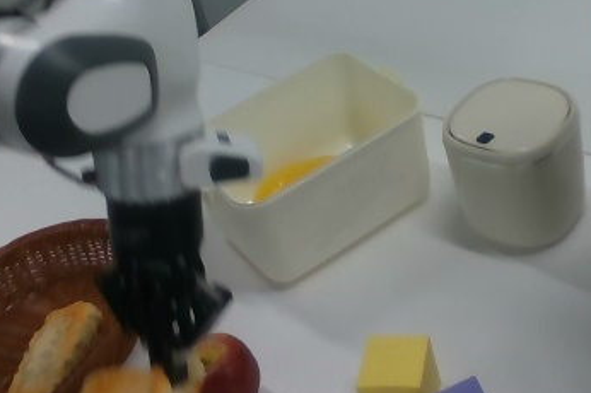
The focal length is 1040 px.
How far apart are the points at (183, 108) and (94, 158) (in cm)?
8.0
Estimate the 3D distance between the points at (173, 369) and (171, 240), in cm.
12.9
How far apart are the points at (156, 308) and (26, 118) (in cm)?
23.0
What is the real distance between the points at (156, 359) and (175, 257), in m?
0.111
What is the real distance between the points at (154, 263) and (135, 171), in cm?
8.0
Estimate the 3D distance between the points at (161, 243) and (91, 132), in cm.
14.0
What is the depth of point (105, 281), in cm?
87.0
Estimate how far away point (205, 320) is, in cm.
82.0
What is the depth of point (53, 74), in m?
0.682
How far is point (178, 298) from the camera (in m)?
0.831
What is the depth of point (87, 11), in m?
0.722
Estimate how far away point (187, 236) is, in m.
0.817
